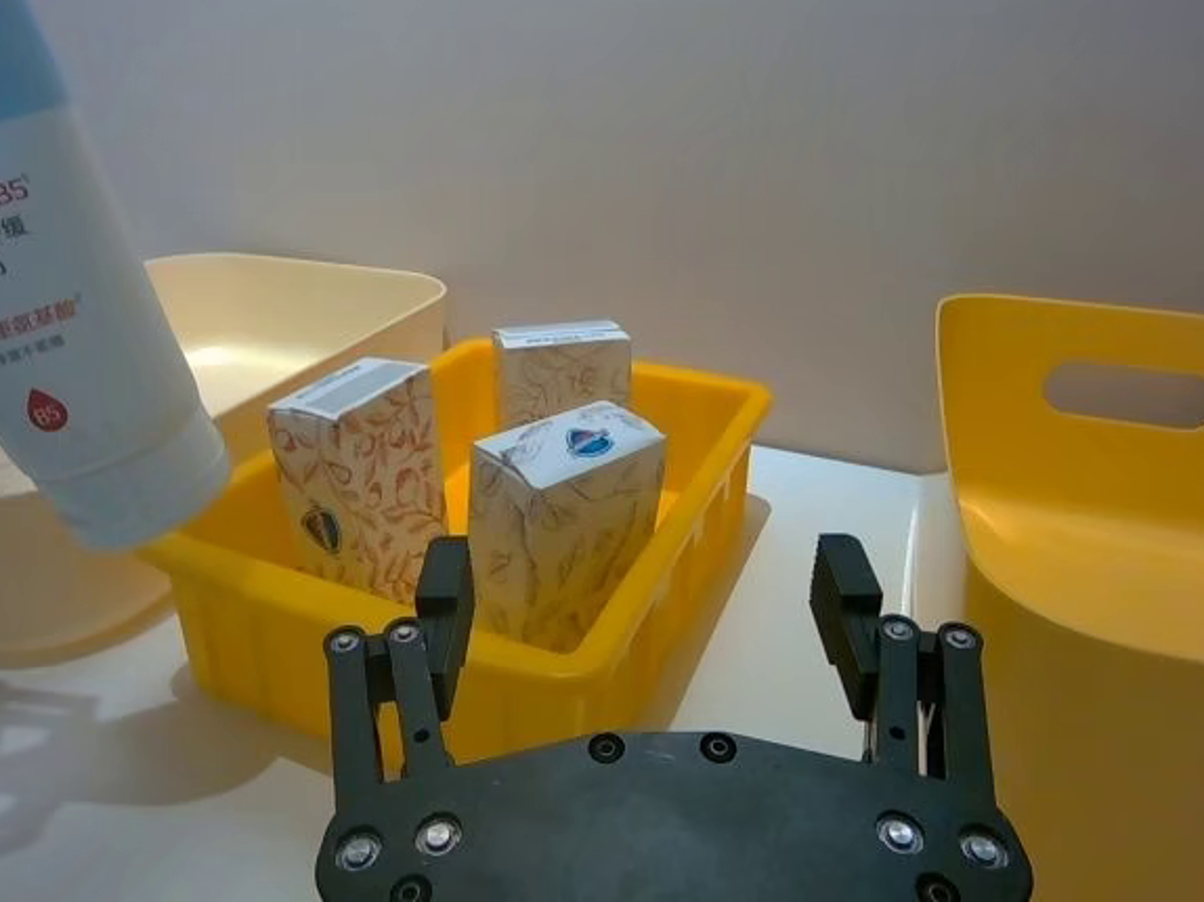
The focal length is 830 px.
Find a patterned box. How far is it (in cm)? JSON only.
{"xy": [355, 435], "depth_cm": 30.8}
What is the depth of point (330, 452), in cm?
30.3
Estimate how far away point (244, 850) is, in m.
0.253
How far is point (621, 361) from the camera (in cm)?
39.0
